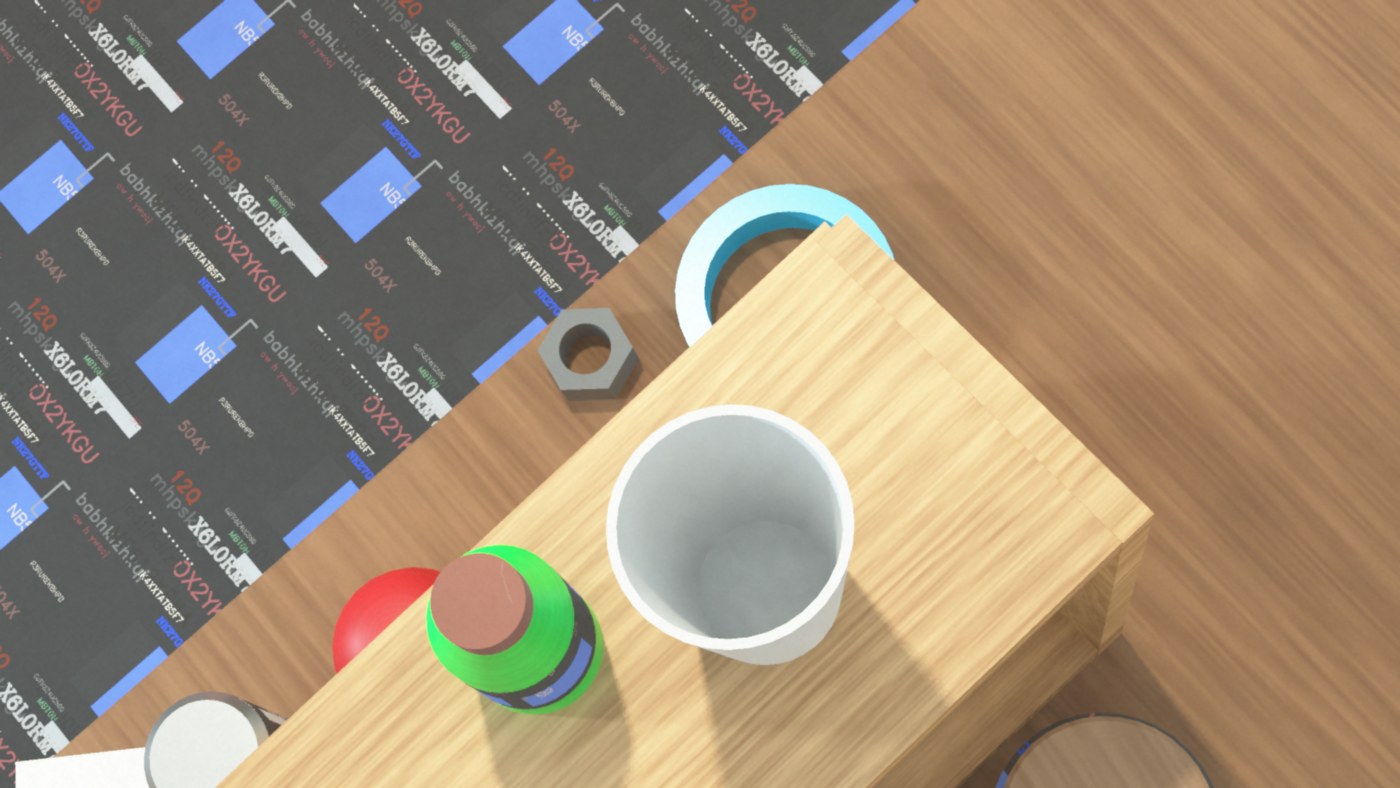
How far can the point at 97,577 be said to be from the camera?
2138 mm

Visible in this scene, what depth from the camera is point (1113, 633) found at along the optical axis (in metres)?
1.044

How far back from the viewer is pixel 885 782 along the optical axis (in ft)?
3.454

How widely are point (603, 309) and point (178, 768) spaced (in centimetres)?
29.0

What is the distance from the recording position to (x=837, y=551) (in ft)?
2.534

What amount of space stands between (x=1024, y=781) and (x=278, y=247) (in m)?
1.397

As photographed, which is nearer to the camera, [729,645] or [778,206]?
[729,645]

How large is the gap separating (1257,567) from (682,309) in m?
0.282

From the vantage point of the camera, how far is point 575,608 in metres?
0.784

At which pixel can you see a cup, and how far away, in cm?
(733, 533), 83.4 cm

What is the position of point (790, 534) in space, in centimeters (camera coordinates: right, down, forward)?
(3.1, 4.8, 83.1)

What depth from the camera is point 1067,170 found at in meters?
1.128

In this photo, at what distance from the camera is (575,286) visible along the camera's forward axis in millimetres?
2150

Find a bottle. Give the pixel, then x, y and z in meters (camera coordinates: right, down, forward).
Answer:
(514,629), at (-0.057, 0.072, 0.741)

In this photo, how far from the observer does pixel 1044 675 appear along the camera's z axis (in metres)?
1.056

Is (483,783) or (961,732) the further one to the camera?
(961,732)

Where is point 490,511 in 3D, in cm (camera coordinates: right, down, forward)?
(-9.7, 5.4, 112.1)

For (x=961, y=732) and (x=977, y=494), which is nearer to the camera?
(x=977, y=494)

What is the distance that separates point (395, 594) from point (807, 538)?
282 mm
